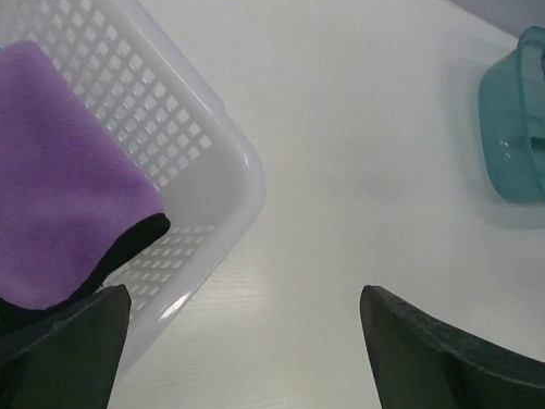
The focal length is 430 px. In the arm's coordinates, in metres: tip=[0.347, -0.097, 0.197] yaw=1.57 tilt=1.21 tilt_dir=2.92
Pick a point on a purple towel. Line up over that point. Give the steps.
Purple towel: at (20, 175)
Where the gripper would land: (167, 315)
Error right in the picture ≈ -0.077 m
Error up in the picture ≈ 0.080 m
Picture right, in the arm's axes = (cos(yaw), sin(yaw)) = (cos(1.57), sin(1.57)) = (0.001, 1.000)
Picture up, in the arm's axes = (-sin(yaw), cos(yaw)) = (-1.000, 0.001)
Move = error right × picture right + error up × picture up = -0.077 × (0.001, 1.000) + 0.080 × (-1.000, 0.001) = (-0.080, -0.077) m
Goal = tip + move = (0.347, -0.097) + (-0.080, -0.077) = (0.267, -0.174) m
Distance to move = √((-0.080)² + (-0.077)²) = 0.111 m
Lined up before moving (within 0.02 m)? 0.111 ≥ 0.02, so no
